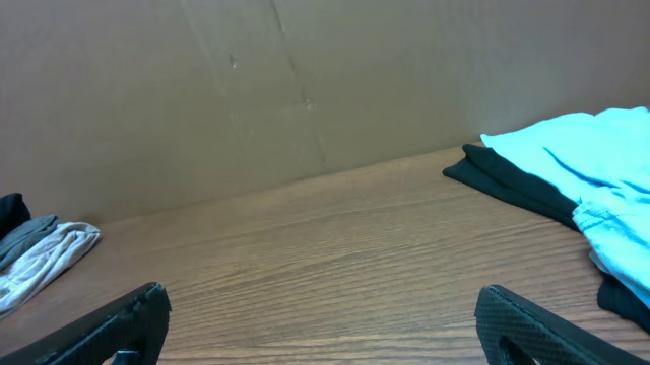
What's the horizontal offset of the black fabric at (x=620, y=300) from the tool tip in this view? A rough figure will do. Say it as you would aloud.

twenty-three centimetres right

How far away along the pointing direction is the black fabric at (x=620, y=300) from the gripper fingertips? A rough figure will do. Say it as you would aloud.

twelve centimetres

